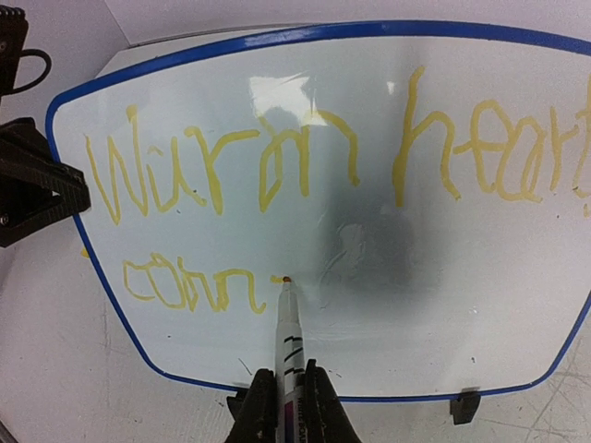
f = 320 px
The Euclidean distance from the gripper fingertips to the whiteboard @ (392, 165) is 84mm.
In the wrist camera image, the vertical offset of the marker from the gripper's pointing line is 7mm up.
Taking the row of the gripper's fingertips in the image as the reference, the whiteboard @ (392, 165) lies above it.
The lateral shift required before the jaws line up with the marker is 2mm to the left.
